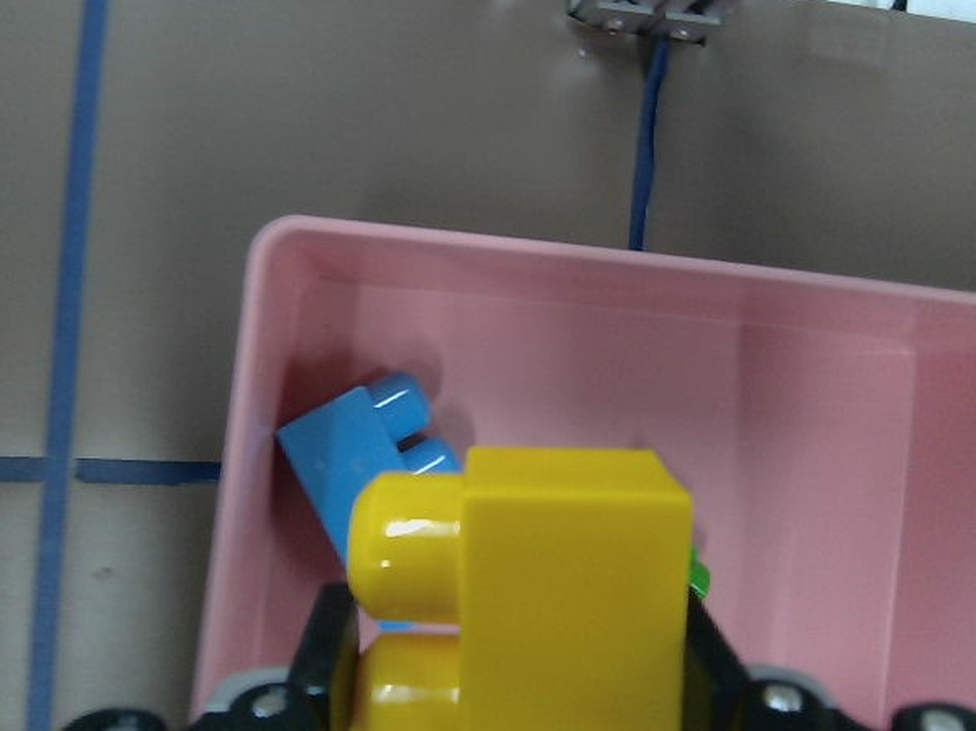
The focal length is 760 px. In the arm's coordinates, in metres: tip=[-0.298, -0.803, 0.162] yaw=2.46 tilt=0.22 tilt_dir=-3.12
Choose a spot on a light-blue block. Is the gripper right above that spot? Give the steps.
Light-blue block: at (345, 442)
Where the gripper would land: (513, 613)
Gap right in the image ≈ -0.032 m
Gap up in the image ≈ 0.022 m
Image right, in the arm's axes = (cos(yaw), sin(yaw)) = (cos(2.46), sin(2.46)) = (-0.777, 0.630)
Image up, in the arm's axes = (-sin(yaw), cos(yaw)) = (-0.630, -0.777)
Move = gap right × image right + gap up × image up = -0.032 × (-0.777, 0.630) + 0.022 × (-0.630, -0.777) = (0.011, -0.037) m
Target = tip + move = (-0.298, -0.803) + (0.011, -0.037) = (-0.287, -0.840) m
Length of the move = √(0.011² + (-0.037)²) = 0.039 m
Lined up (within 0.02 m)? 0.039 ≥ 0.02, so no
